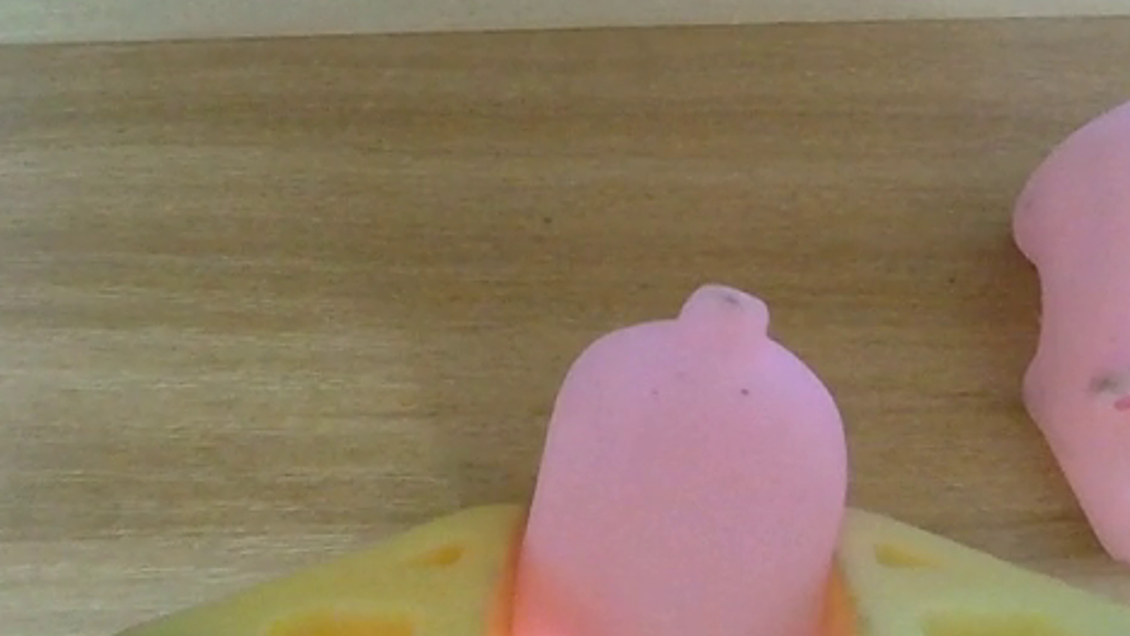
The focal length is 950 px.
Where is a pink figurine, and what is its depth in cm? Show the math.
Location: (676, 530)
Endpoints: (524, 544), (838, 539)
Size in the image = sqrt((838 - 524)^2 + (544 - 539)^2) = 314 px
True size: about 2.6 cm
Depth = focal length * true size / size in the image = 950 * 2.6 / 314 = 7.9 cm
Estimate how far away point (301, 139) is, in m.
0.12
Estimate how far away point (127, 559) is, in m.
0.10
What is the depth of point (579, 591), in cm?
7.4
